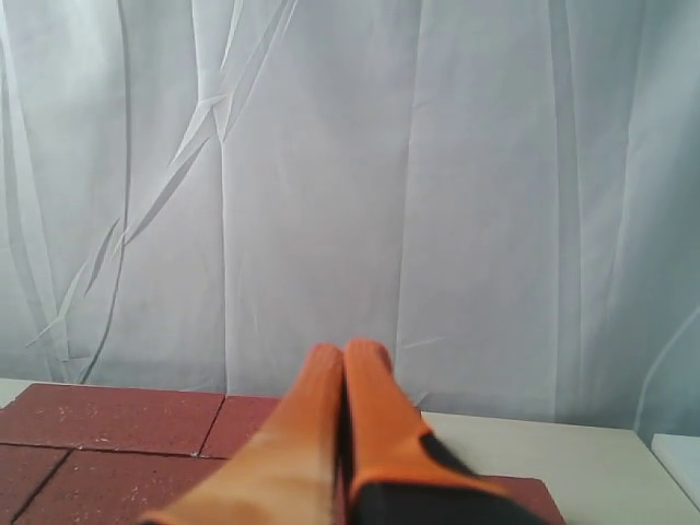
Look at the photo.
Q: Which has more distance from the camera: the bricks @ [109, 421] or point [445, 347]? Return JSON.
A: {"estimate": "point [445, 347]"}
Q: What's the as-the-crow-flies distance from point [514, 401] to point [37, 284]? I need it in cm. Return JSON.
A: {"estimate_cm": 71.5}
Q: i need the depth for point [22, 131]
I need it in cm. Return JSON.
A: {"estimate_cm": 74.3}
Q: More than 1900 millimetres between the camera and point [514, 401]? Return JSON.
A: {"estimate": false}
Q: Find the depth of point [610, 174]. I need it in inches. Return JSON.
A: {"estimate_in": 28.2}
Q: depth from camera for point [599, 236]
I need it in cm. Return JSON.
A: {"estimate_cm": 73.2}
